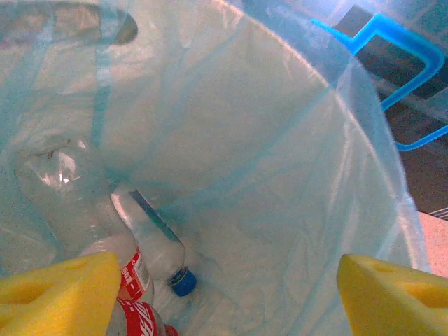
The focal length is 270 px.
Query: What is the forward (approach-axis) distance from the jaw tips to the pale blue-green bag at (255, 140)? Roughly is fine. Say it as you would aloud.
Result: One hundred twenty-seven millimetres.
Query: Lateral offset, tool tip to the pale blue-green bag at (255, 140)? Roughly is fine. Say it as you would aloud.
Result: Twenty-one millimetres right.
